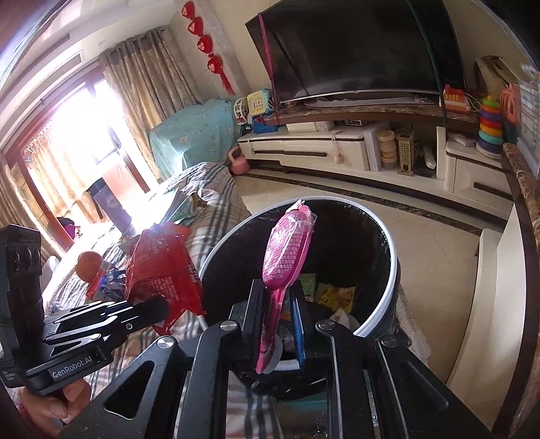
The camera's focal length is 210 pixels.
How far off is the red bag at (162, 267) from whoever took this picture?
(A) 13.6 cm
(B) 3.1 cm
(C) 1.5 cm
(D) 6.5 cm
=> (A)
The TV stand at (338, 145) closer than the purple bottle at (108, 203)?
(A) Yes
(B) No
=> (B)
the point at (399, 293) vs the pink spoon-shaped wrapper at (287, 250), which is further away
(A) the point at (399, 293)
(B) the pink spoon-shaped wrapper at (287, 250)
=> (A)
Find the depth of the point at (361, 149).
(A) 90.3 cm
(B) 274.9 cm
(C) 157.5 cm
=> (A)
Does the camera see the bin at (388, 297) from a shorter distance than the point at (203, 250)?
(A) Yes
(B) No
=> (A)
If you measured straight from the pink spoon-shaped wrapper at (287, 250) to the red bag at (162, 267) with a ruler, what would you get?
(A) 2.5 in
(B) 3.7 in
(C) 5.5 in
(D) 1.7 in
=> (B)
